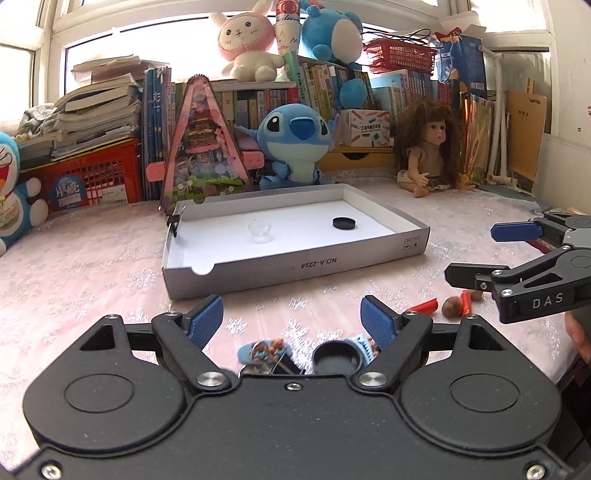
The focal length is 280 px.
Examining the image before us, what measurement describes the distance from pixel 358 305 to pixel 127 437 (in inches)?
8.62

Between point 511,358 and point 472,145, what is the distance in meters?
0.847

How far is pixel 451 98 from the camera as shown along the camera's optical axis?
2.216ft

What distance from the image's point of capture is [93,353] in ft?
0.190

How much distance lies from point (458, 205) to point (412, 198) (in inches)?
4.00

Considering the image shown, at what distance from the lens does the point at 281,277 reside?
25.9 centimetres

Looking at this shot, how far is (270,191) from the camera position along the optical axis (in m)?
0.460

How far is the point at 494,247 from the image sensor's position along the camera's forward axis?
32.6 centimetres

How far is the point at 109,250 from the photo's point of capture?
1.044 ft

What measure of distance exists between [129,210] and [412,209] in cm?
53.4

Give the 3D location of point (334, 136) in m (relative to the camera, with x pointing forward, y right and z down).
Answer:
(0.583, 0.089, -0.215)

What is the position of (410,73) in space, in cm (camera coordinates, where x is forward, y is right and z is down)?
(62.9, 32.6, -44.5)

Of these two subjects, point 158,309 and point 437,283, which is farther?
point 437,283

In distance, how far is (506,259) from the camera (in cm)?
29.5

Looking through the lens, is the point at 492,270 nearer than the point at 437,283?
Yes

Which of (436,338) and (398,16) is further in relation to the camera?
(398,16)

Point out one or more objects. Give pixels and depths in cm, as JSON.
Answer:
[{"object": "small bear trinket", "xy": [262, 351], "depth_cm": 17.3}, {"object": "black cap", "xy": [336, 358], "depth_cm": 17.2}, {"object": "tablecloth", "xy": [92, 266], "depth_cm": 28.1}]

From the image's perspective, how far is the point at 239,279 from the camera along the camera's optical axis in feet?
0.804
